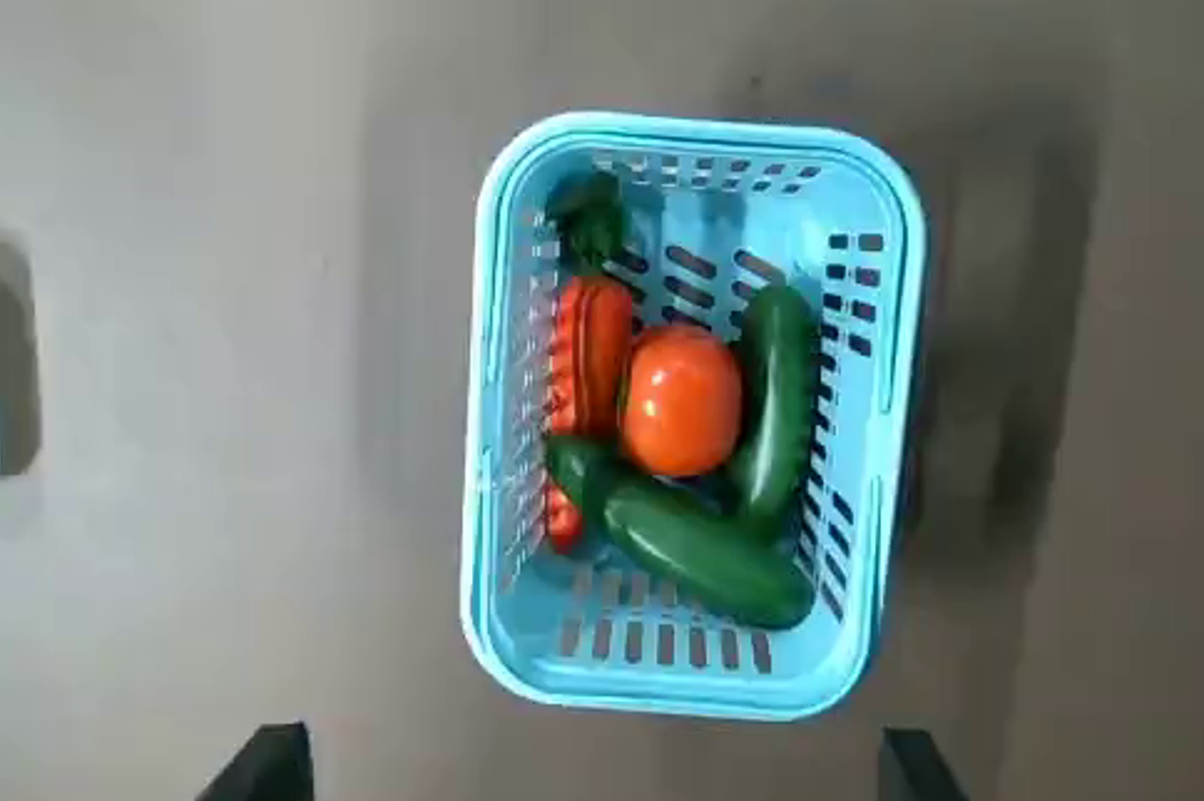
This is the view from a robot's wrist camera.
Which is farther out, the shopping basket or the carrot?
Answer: the carrot
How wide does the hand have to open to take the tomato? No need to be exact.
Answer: 0.06 m
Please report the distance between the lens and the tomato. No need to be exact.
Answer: 0.51 m
